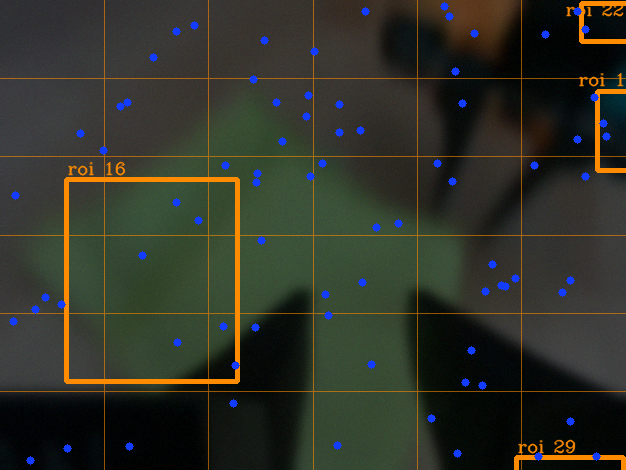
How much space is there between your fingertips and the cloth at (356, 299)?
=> 11.0 cm
